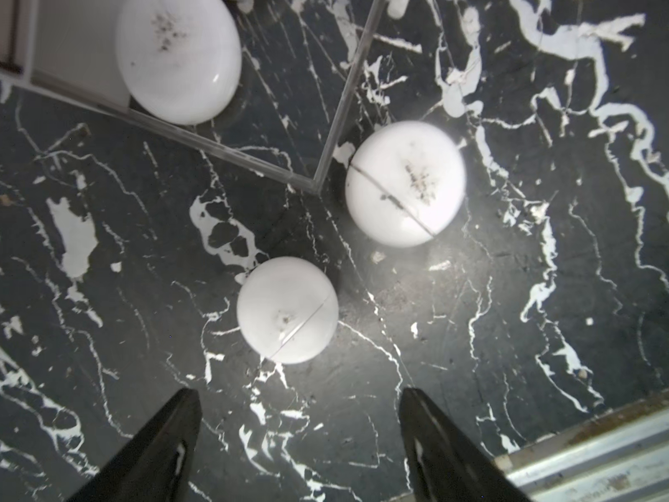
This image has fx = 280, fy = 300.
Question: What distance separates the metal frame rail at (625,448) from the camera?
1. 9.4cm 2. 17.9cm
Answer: 2. 17.9cm

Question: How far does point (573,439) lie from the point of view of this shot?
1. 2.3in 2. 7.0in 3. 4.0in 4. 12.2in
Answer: 2. 7.0in

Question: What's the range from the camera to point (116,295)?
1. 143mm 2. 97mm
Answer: 1. 143mm

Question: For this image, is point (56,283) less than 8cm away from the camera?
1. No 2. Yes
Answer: 1. No

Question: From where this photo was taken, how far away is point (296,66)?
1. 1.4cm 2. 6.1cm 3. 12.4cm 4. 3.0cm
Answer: 3. 12.4cm

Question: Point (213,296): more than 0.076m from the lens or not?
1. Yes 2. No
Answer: 1. Yes

